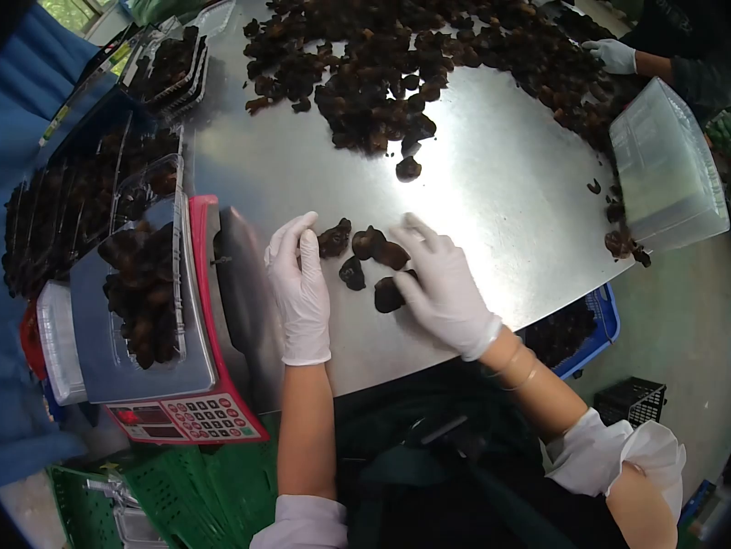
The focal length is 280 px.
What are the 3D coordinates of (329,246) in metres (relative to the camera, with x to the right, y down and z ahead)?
(-0.041, -0.032, 0.322)

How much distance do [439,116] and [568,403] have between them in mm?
415

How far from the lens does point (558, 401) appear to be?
0.23 m

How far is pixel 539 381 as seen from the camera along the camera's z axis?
0.805ft

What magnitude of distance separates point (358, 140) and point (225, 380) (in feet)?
1.09

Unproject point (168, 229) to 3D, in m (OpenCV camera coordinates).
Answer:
(-0.195, -0.045, 0.225)

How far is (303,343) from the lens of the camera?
0.28 meters

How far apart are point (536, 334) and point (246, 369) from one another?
3.118 ft

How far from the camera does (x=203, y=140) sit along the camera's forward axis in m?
0.69

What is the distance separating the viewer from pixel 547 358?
0.85 metres

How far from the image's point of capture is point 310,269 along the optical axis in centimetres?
27.6

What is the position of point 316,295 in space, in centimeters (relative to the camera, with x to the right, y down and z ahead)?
(-4.9, 2.1, 27.6)

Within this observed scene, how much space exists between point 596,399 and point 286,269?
1.54 m

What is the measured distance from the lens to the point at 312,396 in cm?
27.7

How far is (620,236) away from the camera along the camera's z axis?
0.30 meters

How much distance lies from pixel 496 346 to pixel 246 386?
29.1 centimetres

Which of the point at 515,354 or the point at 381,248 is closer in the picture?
the point at 515,354

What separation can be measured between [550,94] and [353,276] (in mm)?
474

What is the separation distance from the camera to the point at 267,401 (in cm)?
34.0
